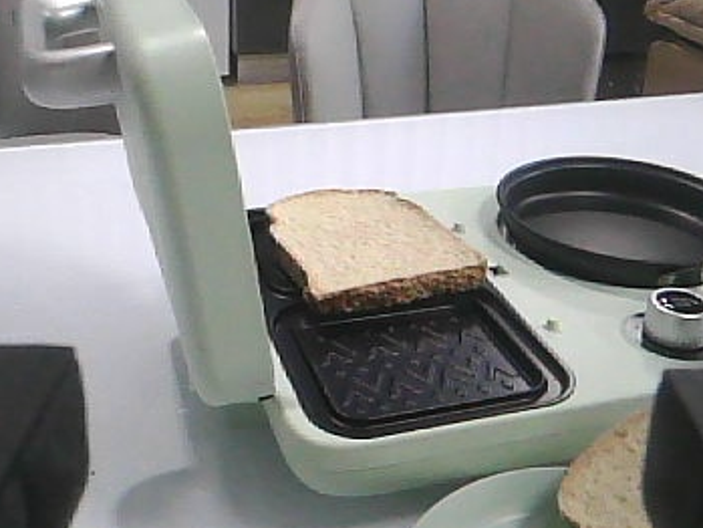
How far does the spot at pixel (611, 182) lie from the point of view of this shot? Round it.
70 cm

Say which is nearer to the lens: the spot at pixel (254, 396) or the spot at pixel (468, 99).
the spot at pixel (254, 396)

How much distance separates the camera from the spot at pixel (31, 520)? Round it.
9 cm

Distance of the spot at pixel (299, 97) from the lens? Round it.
136 cm

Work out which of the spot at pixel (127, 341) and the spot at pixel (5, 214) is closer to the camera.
the spot at pixel (127, 341)

